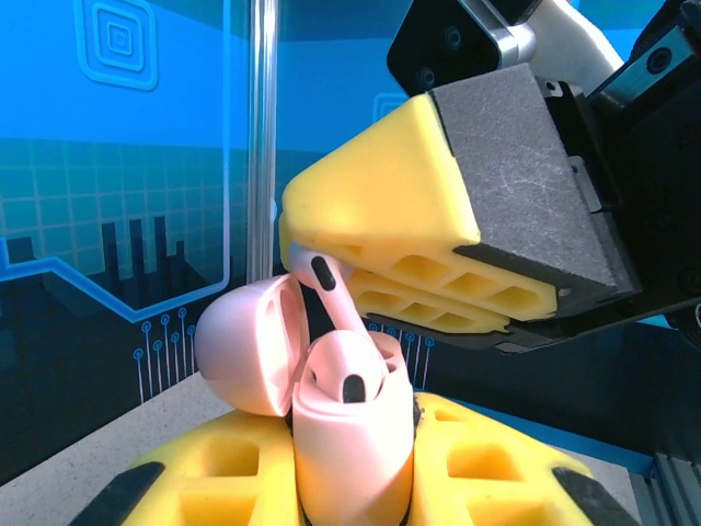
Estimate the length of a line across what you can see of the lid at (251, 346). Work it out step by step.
Physical span ≈ 2.2 cm
Edges: (251, 284), (251, 412)
Span in the image = 412 − 284 = 128 px
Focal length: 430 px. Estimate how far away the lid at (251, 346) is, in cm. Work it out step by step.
Distance from the camera = focal length × physical span / span in the image = 430 × 2.2 / 128 = 7.4 cm
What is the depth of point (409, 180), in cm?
8.2
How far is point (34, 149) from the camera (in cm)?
48.5
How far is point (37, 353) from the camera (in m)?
0.521
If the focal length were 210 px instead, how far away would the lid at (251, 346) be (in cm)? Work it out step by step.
Distance from the camera = focal length × physical span / span in the image = 210 × 2.2 / 128 = 3.6 cm
